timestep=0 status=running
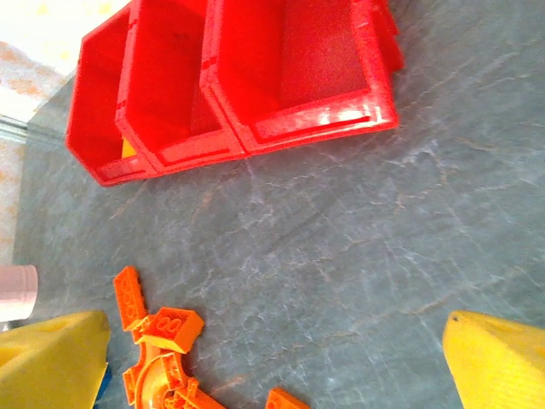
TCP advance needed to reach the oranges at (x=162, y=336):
0.142 m
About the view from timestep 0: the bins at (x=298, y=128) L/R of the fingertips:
right
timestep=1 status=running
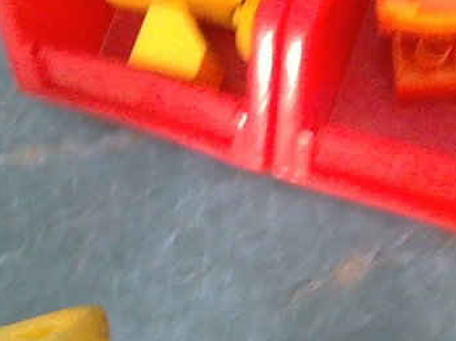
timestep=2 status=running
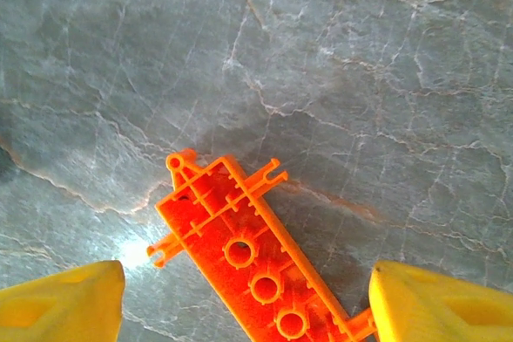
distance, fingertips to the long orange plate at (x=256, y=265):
0.038 m
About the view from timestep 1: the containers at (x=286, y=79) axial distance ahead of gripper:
0.093 m
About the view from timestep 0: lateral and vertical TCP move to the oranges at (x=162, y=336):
left by 0.101 m / down by 0.163 m
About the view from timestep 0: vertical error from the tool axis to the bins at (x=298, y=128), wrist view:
up by 0.014 m
